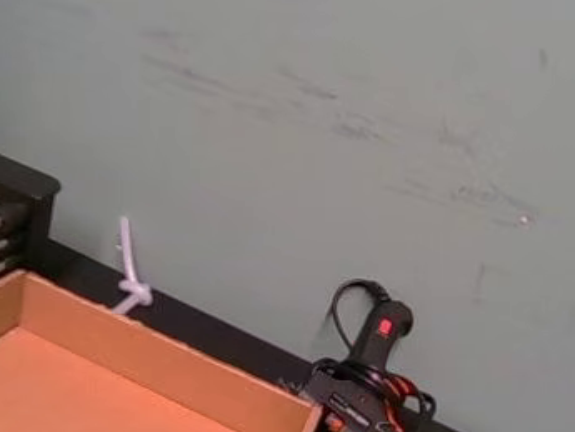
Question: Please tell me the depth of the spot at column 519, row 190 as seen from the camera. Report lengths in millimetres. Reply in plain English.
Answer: The camera is 396 mm from the spot at column 519, row 190.

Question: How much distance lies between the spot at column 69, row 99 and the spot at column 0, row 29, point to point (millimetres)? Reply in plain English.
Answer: It comes to 73 mm.

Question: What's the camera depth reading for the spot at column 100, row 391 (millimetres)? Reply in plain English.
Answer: Maybe 378 mm.

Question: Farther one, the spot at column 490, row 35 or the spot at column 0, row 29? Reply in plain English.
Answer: The more distant is the spot at column 0, row 29.

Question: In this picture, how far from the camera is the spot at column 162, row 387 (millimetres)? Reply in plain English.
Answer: That's 388 mm.

